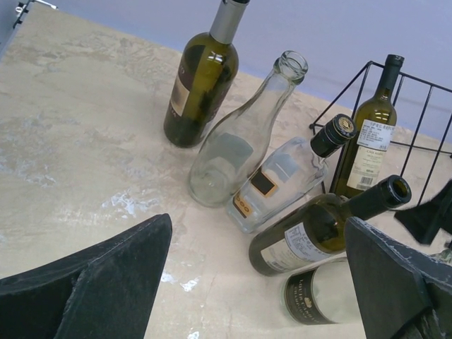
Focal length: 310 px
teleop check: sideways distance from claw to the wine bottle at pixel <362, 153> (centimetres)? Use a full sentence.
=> The left/right gap between the gripper fingers and the wine bottle at pixel <362, 153> measures 16.9 centimetres to the right.
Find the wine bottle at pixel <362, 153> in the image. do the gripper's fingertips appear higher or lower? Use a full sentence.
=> In the image, the gripper's fingertips appear lower than the wine bottle at pixel <362, 153>.
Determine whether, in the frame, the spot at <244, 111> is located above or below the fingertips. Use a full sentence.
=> The spot at <244, 111> appears above the fingertips in the frame.
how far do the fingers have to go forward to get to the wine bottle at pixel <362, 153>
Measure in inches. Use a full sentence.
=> The wine bottle at pixel <362, 153> lies ahead of the gripper tips, along the gripper axis, by 12.0 inches.
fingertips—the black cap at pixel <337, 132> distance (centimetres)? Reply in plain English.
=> Straight-line range from the fingertips to the black cap at pixel <337, 132>: 19.1 centimetres.
